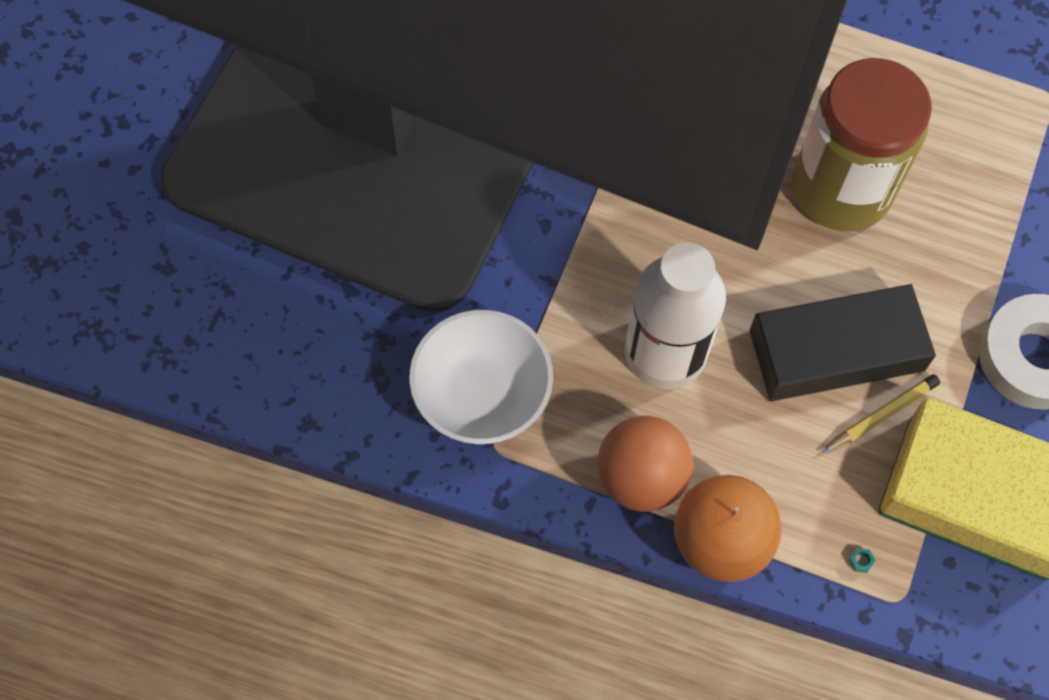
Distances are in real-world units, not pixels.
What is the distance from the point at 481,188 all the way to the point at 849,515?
31.3 centimetres

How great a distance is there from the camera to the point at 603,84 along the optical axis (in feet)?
2.601

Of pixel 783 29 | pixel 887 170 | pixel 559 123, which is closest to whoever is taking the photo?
pixel 783 29

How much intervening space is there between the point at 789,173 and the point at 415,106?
0.860 ft

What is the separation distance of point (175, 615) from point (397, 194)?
0.946 m

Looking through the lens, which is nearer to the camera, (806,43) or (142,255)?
(806,43)

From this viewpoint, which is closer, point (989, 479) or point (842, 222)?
point (989, 479)

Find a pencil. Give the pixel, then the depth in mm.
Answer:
(886, 411), 932 mm

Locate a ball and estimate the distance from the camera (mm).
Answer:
(645, 463), 867 mm

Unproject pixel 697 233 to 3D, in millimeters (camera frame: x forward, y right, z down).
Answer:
(985, 113, -76)

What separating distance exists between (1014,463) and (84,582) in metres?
1.223

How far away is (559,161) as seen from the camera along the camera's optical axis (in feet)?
2.906

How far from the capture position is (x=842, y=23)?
104.9 cm

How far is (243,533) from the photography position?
1808 mm

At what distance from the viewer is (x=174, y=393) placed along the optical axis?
94.1cm

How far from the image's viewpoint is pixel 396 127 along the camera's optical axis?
0.966 meters

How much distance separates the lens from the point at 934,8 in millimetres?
1055

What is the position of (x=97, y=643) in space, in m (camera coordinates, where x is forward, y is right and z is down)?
(1.757, -0.497, 0.341)

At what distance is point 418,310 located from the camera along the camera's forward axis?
3.162 ft
